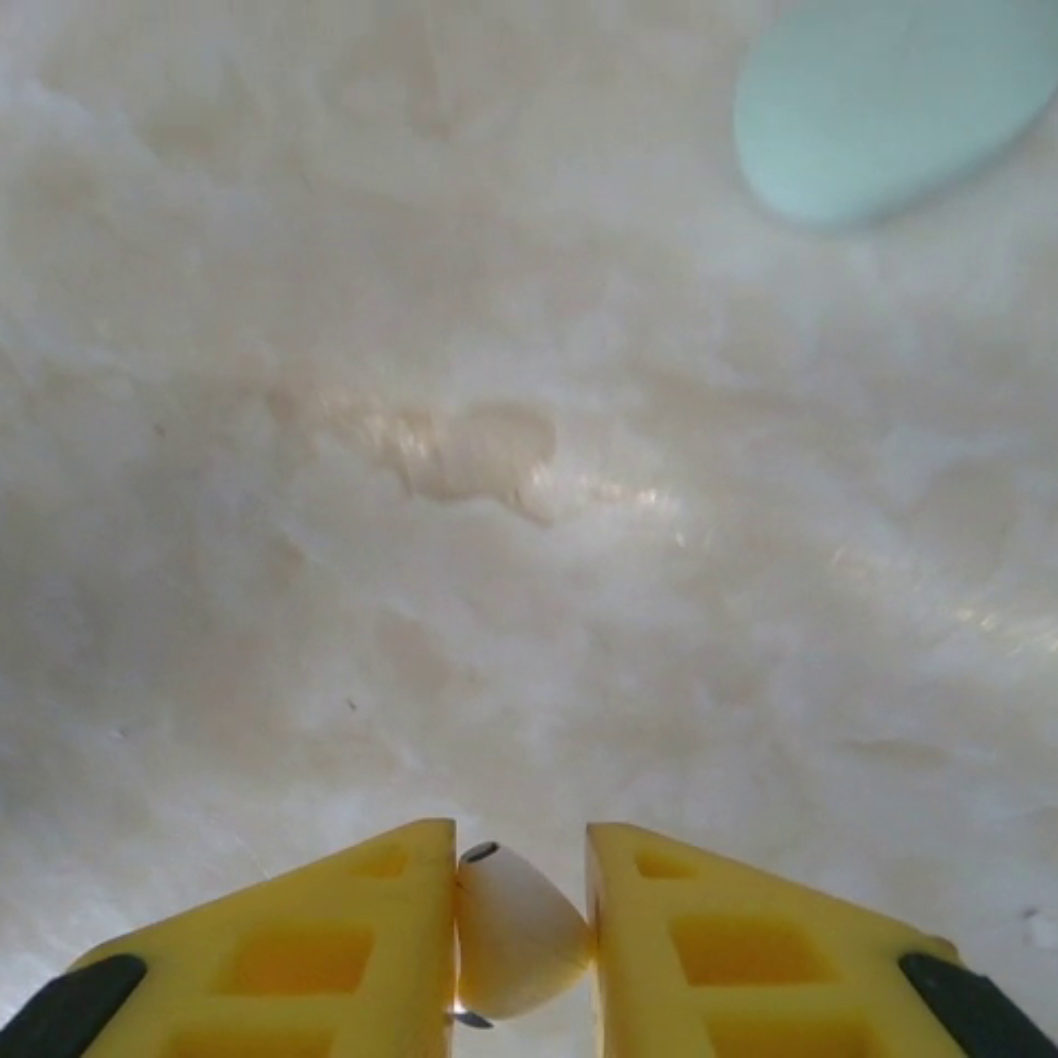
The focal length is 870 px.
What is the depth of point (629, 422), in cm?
19.5
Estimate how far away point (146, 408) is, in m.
0.228
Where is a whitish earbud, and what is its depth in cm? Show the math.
Location: (525, 942)
Opposite edges: (522, 859), (527, 1011)
Apparent size = sqrt((527 - 522)**2 + (1011 - 859)**2) = 152 px
Actual size ~ 1.6 cm
Depth = focal length * actual size / apparent size = 870 * 1.6 / 152 = 9.2 cm
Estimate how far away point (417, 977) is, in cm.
6.2
